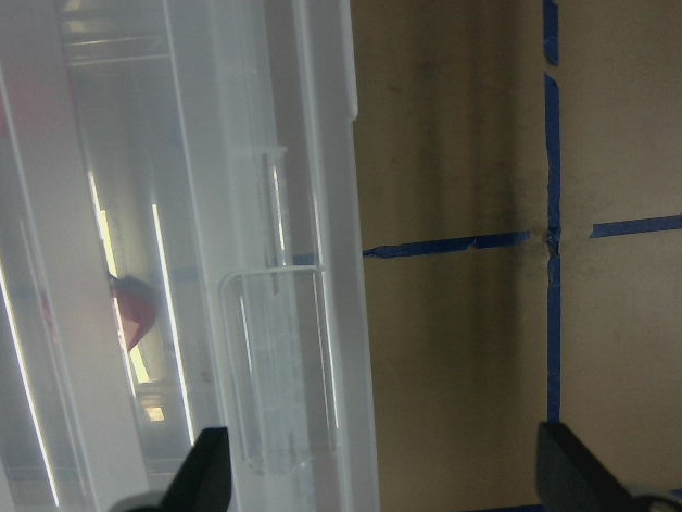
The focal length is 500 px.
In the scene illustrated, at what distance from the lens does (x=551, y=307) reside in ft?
1.258

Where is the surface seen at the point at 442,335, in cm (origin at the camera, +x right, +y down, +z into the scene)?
(7.9, 6.1, 38.8)

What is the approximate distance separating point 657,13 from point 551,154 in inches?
4.51

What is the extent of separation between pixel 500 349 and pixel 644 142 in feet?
0.601

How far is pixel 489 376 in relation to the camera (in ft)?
1.303

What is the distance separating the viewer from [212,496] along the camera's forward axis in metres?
0.127

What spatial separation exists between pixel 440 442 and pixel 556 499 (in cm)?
29.4

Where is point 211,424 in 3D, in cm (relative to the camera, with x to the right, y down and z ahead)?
(-10.1, 13.0, 39.2)

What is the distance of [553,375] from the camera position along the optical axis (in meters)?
0.397

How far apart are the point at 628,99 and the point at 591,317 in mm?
162

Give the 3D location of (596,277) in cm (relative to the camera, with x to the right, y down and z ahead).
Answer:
(19.4, 1.6, 37.8)

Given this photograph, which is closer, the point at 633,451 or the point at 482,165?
the point at 482,165

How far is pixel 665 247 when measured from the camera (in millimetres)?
372

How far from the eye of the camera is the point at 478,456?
414 mm

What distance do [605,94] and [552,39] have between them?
0.177 feet

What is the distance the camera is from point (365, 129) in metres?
0.351

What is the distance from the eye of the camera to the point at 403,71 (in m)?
0.342

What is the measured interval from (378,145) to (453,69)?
2.83 inches

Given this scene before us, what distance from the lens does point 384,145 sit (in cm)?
35.3

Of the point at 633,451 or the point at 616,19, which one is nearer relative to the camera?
the point at 616,19
